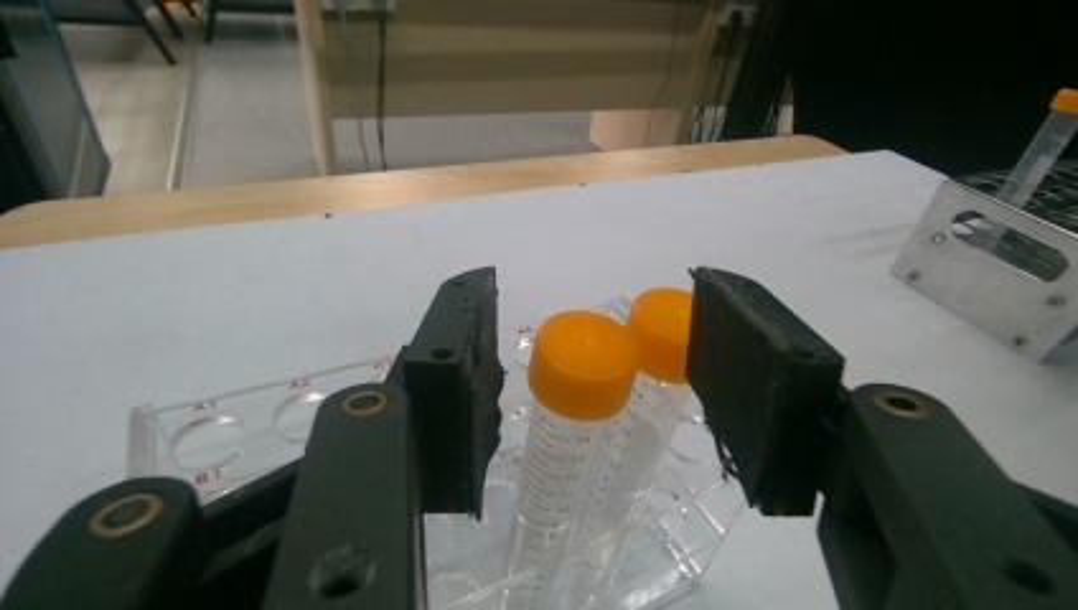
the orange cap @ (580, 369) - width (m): 0.019
